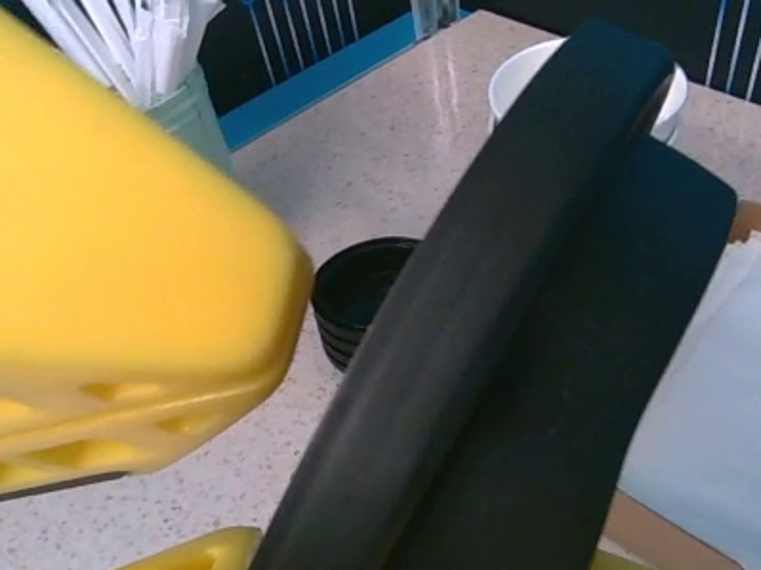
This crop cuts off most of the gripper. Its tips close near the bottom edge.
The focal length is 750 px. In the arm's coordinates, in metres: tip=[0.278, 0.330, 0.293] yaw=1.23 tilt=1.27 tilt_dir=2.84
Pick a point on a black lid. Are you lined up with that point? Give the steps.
Black lid: at (517, 378)
Where the gripper would land if lowered straight down: (378, 566)
Offset right in the image: about 0.017 m
Offset up in the image: about -0.006 m, ignoring height (the point only appears above the landing spot because of the viewpoint)
Image right, in the arm's axes = (cos(yaw), sin(yaw)) = (cos(1.23), sin(1.23)) = (0.334, 0.942)
Image up, in the arm's axes = (-sin(yaw), cos(yaw)) = (-0.942, 0.334)
Move = offset right * image right + offset up * image up = 0.017 * (0.334, 0.942) + (-0.006) * (-0.942, 0.334) = (0.011, 0.014) m
New position = tip + move = (0.278, 0.330) + (0.011, 0.014) = (0.289, 0.344) m
Distance to move = sqrt(0.011^2 + 0.014^2) = 0.018 m
Lined up (within 0.02 m)? 0.018 < 0.02, so yes
